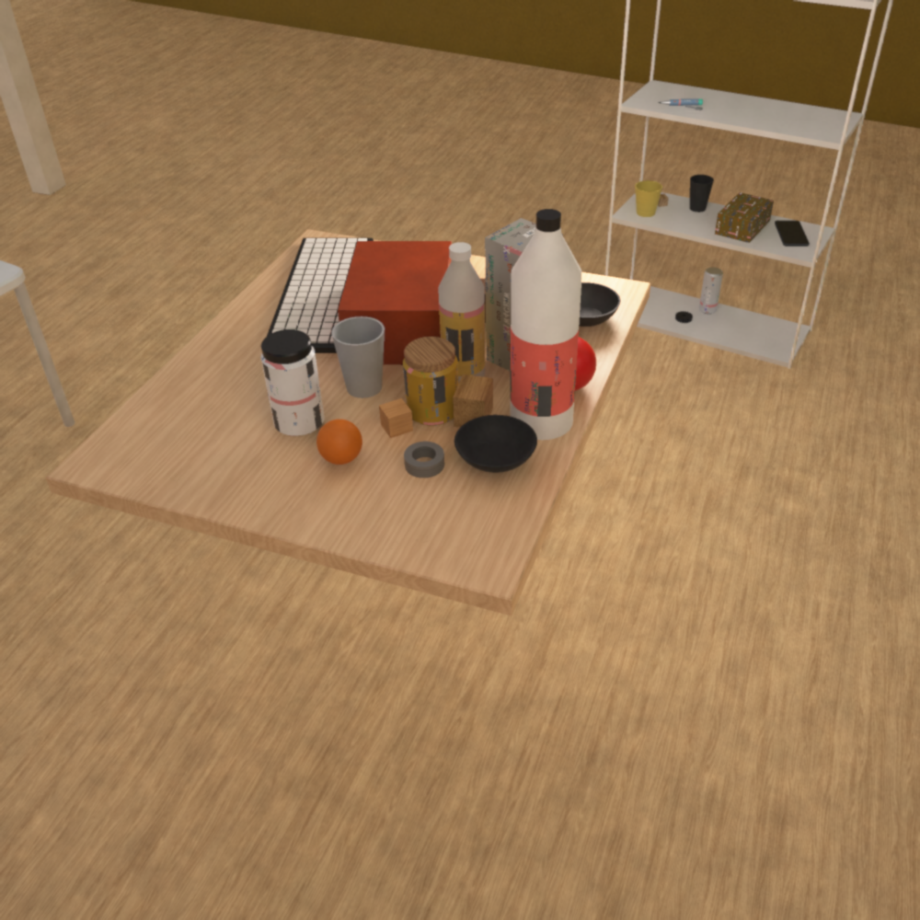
Question: Give the range difference of the box at (396,290) relative to the point at (327,452).
Answer: 0.19 meters

Question: For this image, determine the depth of the jar at (431,380).
Answer: 1.29 meters

Question: Less than 0.68 meters between the lens and the block at (472,398)? Answer yes or no.
Answer: No

